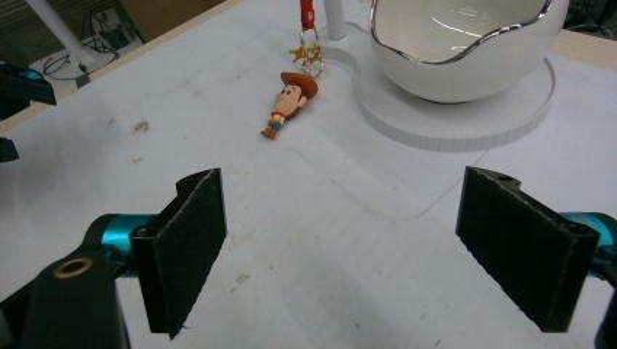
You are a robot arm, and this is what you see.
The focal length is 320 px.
Q: What's the depth of point [88, 165] in this frame? Reply in plain English.
A: About 335 millimetres.
Q: How far into the scene is the spot at [467, 119], counting from the camera? Reply in plain English.
A: Maybe 252 millimetres.
Q: Find the depth of point [208, 246]. Reply in plain English.
A: Close to 90 millimetres.
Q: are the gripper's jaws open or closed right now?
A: the jaws are open, with a wide gap between them.
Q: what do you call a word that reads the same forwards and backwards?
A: a palindrome
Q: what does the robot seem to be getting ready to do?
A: it looks like it may be about to pick up the little cowboy figure keychain, though it isn't holding anything yet.
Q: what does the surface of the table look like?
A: it's white with some scuffs, small dark marks and a thin curved line.
